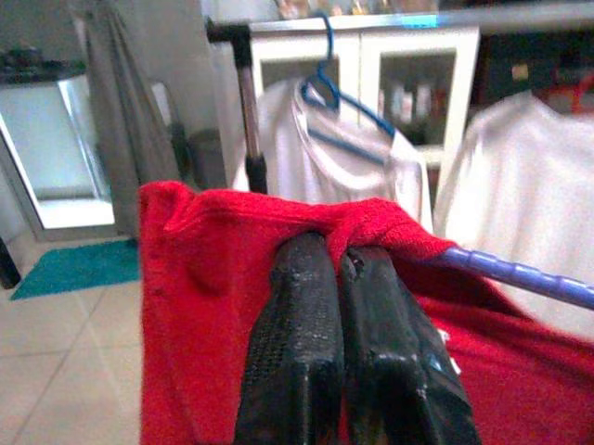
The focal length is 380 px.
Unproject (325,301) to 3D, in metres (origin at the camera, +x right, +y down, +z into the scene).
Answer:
(0.004, 0.014, 0.067)

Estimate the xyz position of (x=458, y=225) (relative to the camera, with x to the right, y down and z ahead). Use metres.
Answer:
(0.270, 0.009, 0.644)

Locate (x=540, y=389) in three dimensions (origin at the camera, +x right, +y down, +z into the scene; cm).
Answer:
(6.3, 4.5, 9.9)

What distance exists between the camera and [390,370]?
59mm

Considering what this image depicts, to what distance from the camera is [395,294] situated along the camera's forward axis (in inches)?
2.79

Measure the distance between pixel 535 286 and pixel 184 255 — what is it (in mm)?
97

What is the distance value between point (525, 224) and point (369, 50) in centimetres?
72.6

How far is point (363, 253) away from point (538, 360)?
60mm

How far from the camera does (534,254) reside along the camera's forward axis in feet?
1.93

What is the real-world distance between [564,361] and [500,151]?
0.56 metres

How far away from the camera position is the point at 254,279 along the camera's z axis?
0.334 feet

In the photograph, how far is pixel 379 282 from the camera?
7.3 cm

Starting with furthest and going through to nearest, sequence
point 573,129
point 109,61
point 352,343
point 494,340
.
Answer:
point 109,61 > point 573,129 > point 494,340 > point 352,343

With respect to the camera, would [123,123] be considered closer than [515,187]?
No

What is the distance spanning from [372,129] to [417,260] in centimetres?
37.6

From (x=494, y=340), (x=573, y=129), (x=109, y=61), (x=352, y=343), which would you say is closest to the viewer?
(x=352, y=343)

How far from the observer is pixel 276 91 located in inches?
21.23

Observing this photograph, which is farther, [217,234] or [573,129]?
[573,129]

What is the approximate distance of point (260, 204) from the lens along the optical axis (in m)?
0.10

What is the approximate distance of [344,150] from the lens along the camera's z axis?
1.584 feet

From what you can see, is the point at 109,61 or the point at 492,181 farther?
the point at 109,61

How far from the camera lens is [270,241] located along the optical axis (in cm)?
9.5

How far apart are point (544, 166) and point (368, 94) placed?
27.45 inches
